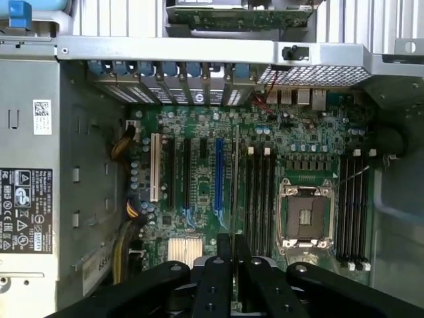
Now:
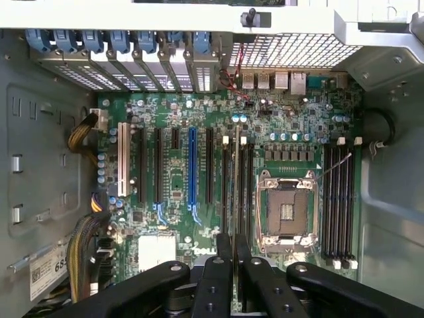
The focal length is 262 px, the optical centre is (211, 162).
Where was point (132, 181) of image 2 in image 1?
[163, 188]
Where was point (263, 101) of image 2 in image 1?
[285, 114]
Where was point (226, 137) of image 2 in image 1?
[251, 148]
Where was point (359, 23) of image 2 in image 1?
[383, 55]
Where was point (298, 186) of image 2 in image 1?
[316, 193]
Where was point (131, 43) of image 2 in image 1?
[178, 67]
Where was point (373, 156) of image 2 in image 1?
[387, 166]
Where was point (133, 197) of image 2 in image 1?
[163, 202]
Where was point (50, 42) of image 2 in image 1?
[106, 66]
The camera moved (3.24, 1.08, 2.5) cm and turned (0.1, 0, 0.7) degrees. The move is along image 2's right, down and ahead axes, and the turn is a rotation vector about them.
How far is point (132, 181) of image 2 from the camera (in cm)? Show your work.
In image 1: (163, 188)
Lens distortion: small
Without the rotation = (163, 188) rotated by (-0.1, 0, -0.7) degrees = (163, 189)
Shift in x = 163 - 132 = 31 px
Pixels from centre = 163 - 211 = -48 px
Depth = (focal length * move right - pixels from centre * move ahead) / shift = (262 * 3.24 - (-48) * 2.5) / 31 = (848.88 - (-120)) / 31 = 968.88 / 31 = 31.3 cm
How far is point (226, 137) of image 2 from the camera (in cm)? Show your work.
In image 1: (251, 148)
Lens distortion: small
Without the rotation = (251, 148) rotated by (-0.1, 0, -0.7) degrees = (251, 148)
Shift in x = 251 - 226 = 25 px
Pixels from centre = 251 - 211 = 40 px
Depth = (focal length * move right - pixels from centre * move ahead) / shift = (262 * 3.24 - 40 * 2.5) / 25 = (848.88 - 100) / 25 = 748.88 / 25 = 30.0 cm
